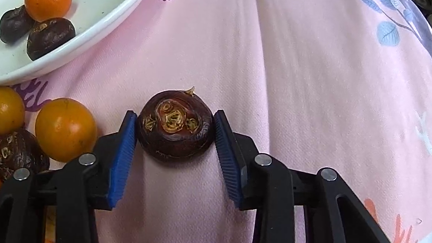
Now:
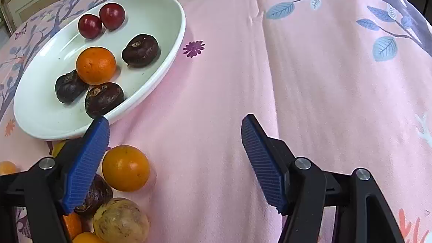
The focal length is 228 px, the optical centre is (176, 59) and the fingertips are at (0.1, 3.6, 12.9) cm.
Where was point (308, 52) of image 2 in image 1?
[306, 16]
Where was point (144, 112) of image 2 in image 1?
[97, 58]
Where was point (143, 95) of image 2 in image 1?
[96, 36]
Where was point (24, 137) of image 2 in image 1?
out of view
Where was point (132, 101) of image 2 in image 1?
[82, 40]
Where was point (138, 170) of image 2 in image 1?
[80, 135]
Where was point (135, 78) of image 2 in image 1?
[92, 17]
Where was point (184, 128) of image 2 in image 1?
[146, 83]
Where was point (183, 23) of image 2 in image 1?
out of view
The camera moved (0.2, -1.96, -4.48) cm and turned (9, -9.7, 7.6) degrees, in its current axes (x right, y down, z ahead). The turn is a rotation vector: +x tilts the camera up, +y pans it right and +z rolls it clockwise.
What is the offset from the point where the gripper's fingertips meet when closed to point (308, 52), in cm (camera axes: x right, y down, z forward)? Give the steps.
Same point in image 1: (306, 16)
Lens distortion: significant, but it mostly cancels in the depth
With the camera's turn undone = (306, 16) rotated by (-9, 9.7, -7.6) degrees = (353, 28)
Shift in x = 353 - 308 = 45 px
Pixels from centre = 353 - 176 = 177 px
Depth = (focal length * move right - pixels from centre * move ahead) / shift = (228 * 0.2 - 177 * (-4.48)) / 45 = (45.6 - (-792.96)) / 45 = 838.56 / 45 = 18.6 cm
Right of the camera: about 12.2 cm
Down from the camera: about -0.7 cm
Offset = (right, down, depth) - fingertips = (12.2, -0.7, 18.6) - (0.1, 3.6, 12.9) = (12.1, -4.3, 5.7) cm
Between the fingers? no
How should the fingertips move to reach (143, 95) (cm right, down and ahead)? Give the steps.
Same point in image 1: (96, 36)
Lens distortion: too large to triangulate
Depth by eye: about 19.4 cm
Right of the camera = (x - centre x) * depth / focal length = (143 - 176) * 19.4 / 228 = -2.8 cm
Down from the camera = (y - centre y) * depth / focal length = (95 - 59) * 19.4 / 228 = 3.1 cm
Offset = (right, down, depth) - fingertips = (-2.8, 3.1, 19.4) - (0.1, 3.6, 12.9) = (-2.9, -0.5, 6.5) cm
Between the fingers? no
